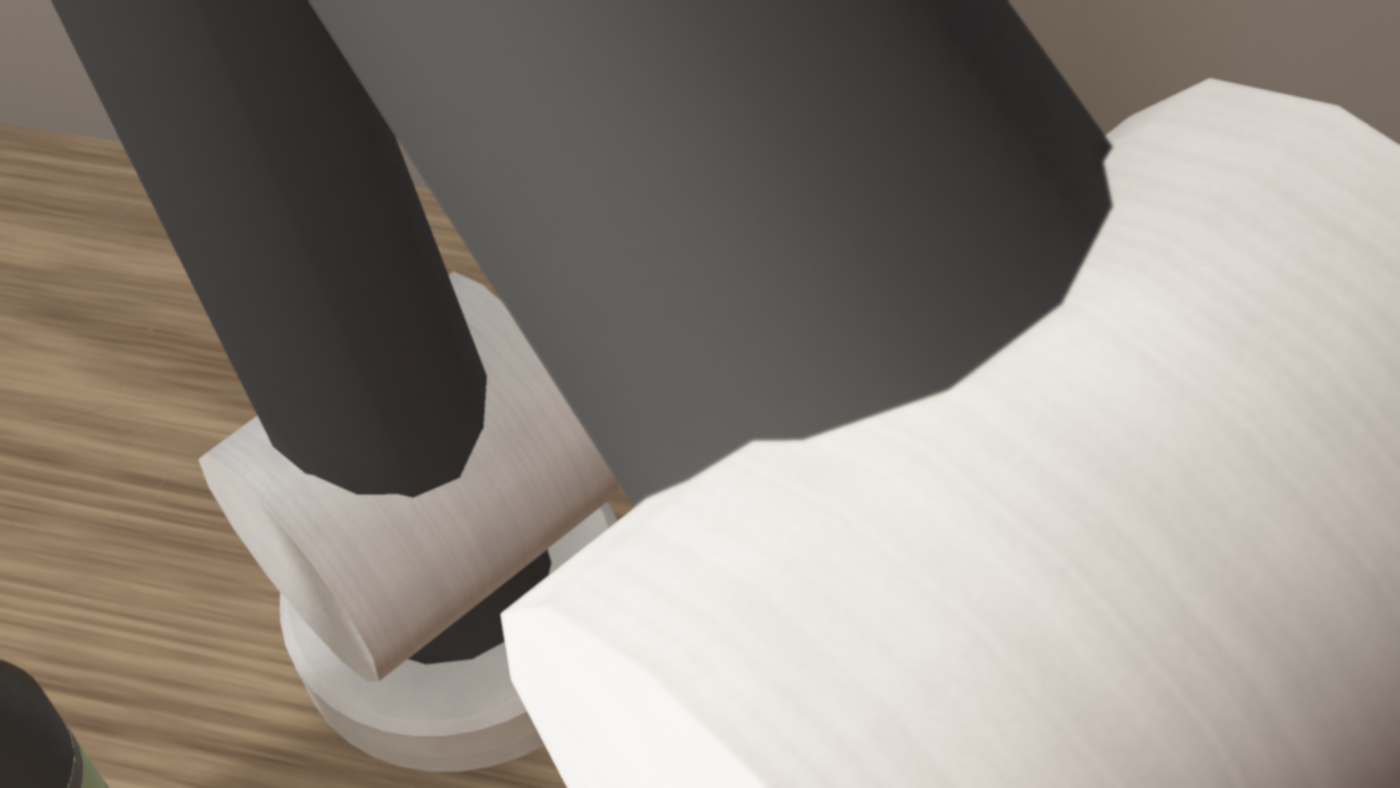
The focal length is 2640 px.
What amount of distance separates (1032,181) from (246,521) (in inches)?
25.16

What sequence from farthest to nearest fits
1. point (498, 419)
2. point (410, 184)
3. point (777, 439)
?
point (498, 419), point (410, 184), point (777, 439)

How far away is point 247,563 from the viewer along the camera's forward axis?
1.032m

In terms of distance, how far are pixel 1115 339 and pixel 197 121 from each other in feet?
1.587

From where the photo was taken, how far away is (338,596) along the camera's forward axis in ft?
2.831

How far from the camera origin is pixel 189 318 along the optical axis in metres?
1.110

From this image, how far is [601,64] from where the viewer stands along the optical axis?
0.310m

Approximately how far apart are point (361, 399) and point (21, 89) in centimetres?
41.0

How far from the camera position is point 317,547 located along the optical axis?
860 mm

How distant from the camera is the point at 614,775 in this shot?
32.2 cm

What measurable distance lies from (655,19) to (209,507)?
0.771 metres

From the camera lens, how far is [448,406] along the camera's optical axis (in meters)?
0.858

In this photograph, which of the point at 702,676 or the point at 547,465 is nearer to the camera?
the point at 702,676

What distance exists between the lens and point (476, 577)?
35.18 inches

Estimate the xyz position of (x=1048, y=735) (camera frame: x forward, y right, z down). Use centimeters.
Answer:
(27.2, 3.6, 3.5)

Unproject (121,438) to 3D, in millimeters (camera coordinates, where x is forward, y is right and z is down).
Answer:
(1077, -236, 18)

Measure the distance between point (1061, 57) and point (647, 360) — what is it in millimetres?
664

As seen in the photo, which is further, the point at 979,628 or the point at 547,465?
the point at 547,465

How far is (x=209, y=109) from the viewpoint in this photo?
2.401 ft

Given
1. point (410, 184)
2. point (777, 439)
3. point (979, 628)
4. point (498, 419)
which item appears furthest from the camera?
point (498, 419)

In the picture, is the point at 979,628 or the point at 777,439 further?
the point at 777,439

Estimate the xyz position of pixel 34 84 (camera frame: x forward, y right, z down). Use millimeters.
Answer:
(1159, -293, -136)

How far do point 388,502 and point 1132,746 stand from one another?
613 millimetres
